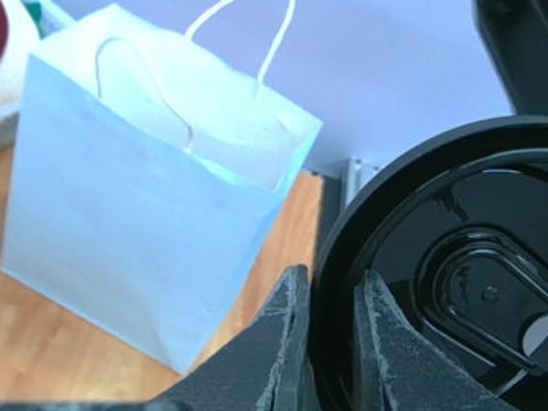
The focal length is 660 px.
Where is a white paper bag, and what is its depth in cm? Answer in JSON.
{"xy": [162, 145], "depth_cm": 47.7}
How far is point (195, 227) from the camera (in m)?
0.519
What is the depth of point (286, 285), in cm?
12.7
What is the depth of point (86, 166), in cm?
51.7
